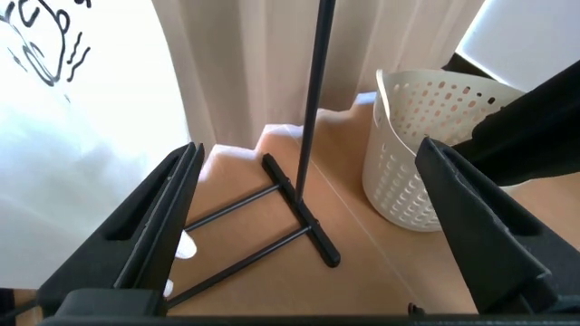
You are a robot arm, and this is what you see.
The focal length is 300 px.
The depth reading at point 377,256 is 32.0 inches.
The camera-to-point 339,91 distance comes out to 40.9 inches.
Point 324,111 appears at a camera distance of 45.1 inches.
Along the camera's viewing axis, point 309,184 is 37.2 inches out.
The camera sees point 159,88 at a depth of 17.0 inches.
